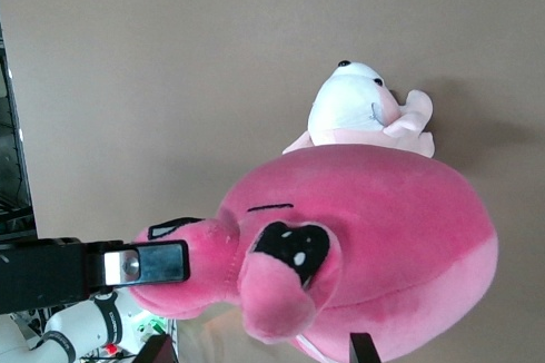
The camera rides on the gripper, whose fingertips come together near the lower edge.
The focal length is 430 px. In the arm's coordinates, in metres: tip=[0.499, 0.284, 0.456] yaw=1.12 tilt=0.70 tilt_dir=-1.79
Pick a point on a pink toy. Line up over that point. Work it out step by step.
Pink toy: at (338, 241)
Where the gripper would land: (306, 317)
Error right in the picture ~ -0.004 m
Error up in the picture ~ 0.025 m
Picture right, in the arm's axes = (cos(yaw), sin(yaw)) = (cos(1.12), sin(1.12)) = (0.436, 0.900)
Picture up, in the arm's axes = (-sin(yaw), cos(yaw)) = (-0.900, 0.436)
Move = error right * picture right + error up * picture up = -0.004 * (0.436, 0.900) + 0.025 * (-0.900, 0.436) = (-0.024, 0.007) m
Goal = tip + move = (0.499, 0.284) + (-0.024, 0.007) = (0.475, 0.291) m
Distance to move = sqrt((-0.024)**2 + 0.007**2) = 0.025 m
Lined up to begin with (within 0.02 m)? 0.025 >= 0.02, so no
